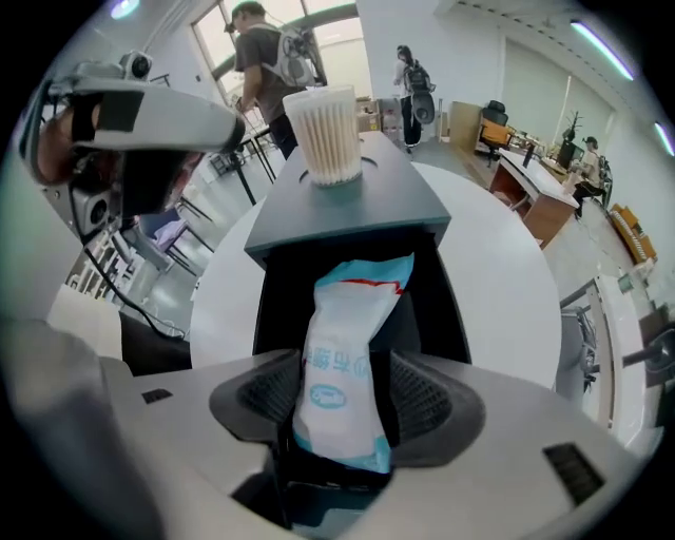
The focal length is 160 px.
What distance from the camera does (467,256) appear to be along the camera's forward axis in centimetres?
16.7

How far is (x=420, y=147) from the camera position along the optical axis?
2116 mm

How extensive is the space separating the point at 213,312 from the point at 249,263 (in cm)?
9.1

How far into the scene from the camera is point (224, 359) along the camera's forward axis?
0.502 feet

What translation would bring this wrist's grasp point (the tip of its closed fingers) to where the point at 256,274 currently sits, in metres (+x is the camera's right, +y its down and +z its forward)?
(-0.114, -0.051, 0.106)

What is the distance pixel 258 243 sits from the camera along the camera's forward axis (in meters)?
0.116

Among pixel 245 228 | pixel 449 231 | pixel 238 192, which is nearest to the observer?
pixel 449 231

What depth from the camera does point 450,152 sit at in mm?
2030

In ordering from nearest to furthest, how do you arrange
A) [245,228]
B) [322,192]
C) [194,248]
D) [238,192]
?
[322,192] < [245,228] < [194,248] < [238,192]

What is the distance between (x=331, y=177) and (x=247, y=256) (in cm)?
18.6

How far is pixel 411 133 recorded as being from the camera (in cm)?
189.9

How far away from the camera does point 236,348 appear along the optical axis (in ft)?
0.522

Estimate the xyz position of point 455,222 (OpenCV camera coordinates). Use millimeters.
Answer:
(161, -73, 195)

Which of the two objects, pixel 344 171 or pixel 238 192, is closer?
pixel 344 171

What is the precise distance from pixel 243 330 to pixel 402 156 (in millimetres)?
276

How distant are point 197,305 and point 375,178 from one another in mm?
302

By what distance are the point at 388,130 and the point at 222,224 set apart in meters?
3.225

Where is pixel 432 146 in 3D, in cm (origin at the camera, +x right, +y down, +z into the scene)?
(160.3, -224.5, 216.1)

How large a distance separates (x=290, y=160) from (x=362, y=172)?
0.126 meters

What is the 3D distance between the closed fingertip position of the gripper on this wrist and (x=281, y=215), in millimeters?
114

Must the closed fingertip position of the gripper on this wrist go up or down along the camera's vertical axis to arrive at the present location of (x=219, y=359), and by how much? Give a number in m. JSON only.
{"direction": "down", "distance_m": 0.052}

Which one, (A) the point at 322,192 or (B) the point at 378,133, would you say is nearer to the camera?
(A) the point at 322,192

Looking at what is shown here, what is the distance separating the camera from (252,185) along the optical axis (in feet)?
7.342

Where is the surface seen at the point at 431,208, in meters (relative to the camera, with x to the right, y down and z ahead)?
(0.066, -0.048, 0.104)

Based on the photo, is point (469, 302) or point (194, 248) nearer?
point (469, 302)

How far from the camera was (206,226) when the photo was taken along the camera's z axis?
187.9 centimetres

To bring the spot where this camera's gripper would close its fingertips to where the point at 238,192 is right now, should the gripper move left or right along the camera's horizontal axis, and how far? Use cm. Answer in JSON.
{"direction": "left", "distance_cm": 170.8}
